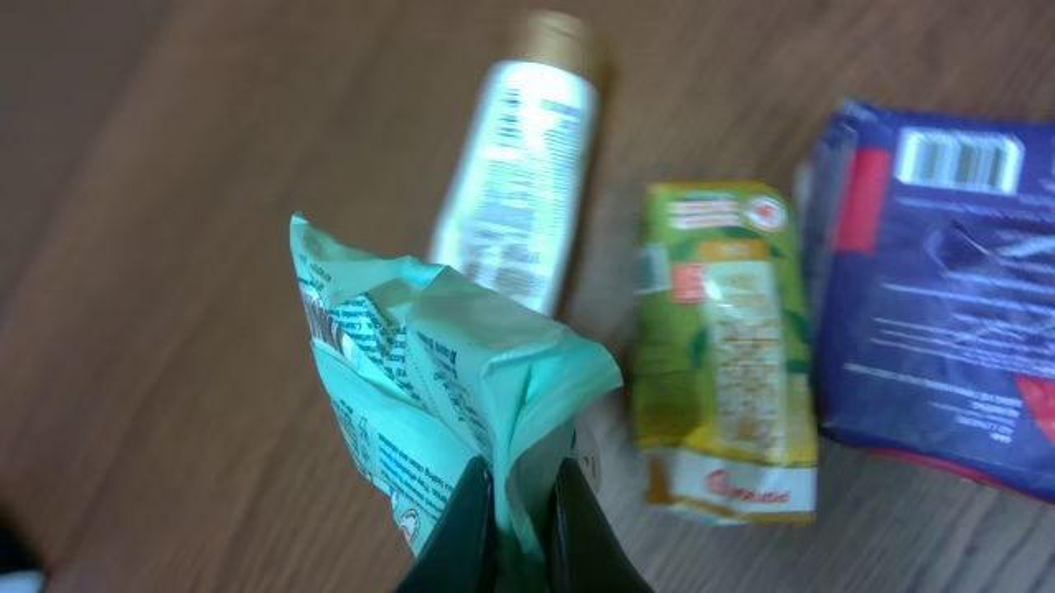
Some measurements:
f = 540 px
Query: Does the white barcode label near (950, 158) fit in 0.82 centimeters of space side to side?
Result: No
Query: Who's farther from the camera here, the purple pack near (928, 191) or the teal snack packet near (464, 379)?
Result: Comparing the teal snack packet near (464, 379) and the purple pack near (928, 191), the more distant object is the purple pack.
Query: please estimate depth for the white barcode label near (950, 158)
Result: The photo places the white barcode label near (950, 158) at a depth of 18.3 centimeters.
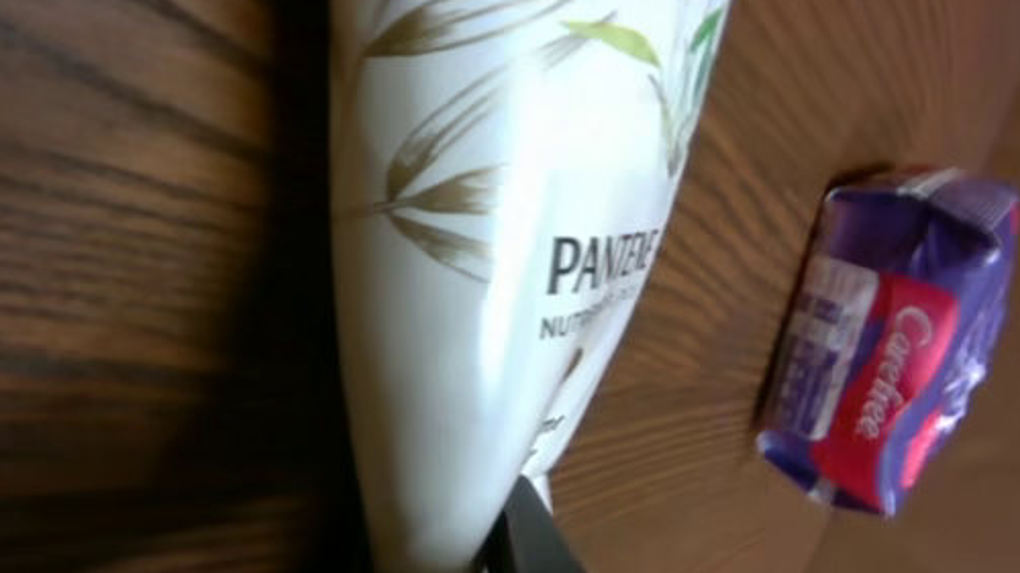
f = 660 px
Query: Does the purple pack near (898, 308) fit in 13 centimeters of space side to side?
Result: Yes
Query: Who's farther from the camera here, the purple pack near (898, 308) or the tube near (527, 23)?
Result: Comparing the tube near (527, 23) and the purple pack near (898, 308), the more distant object is the purple pack.
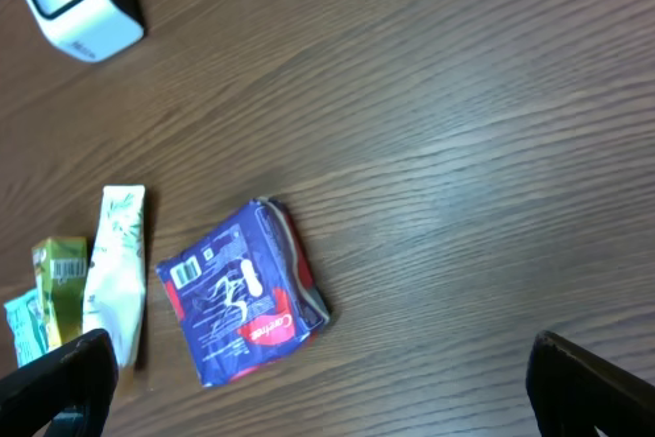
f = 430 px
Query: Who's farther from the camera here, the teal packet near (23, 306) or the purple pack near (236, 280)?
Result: Comparing the purple pack near (236, 280) and the teal packet near (23, 306), the more distant object is the teal packet.
